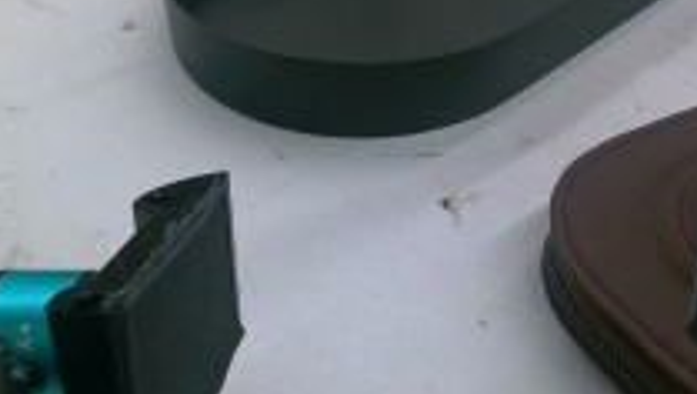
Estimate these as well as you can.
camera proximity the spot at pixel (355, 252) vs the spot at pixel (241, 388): the spot at pixel (241, 388)
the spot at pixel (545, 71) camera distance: 26.3 cm
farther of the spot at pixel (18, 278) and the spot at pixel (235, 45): the spot at pixel (235, 45)
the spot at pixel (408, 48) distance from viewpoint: 27.8 cm
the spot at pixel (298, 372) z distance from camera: 18.3 cm
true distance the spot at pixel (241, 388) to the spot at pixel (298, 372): 1.4 cm
